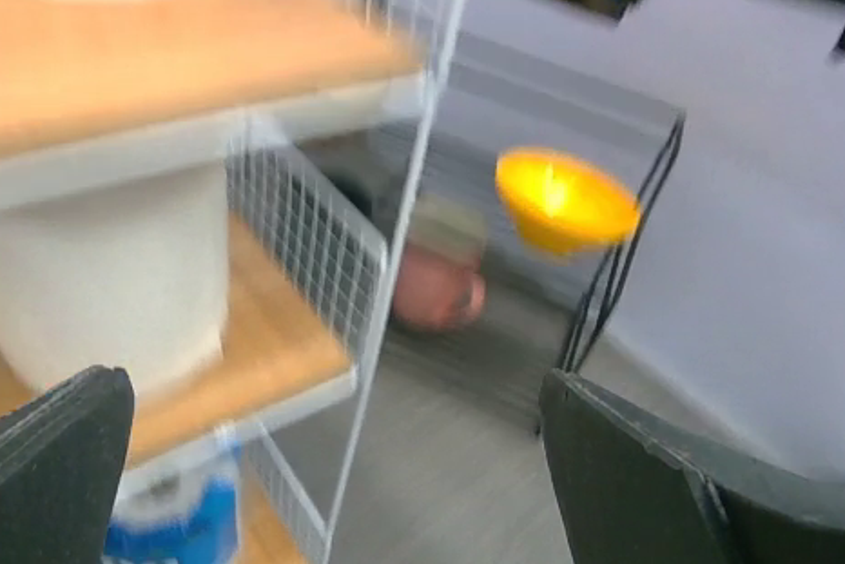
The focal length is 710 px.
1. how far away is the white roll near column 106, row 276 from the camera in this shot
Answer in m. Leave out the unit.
0.244
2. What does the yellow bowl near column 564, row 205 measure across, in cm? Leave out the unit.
11.8
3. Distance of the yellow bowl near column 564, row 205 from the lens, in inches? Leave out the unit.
24.2
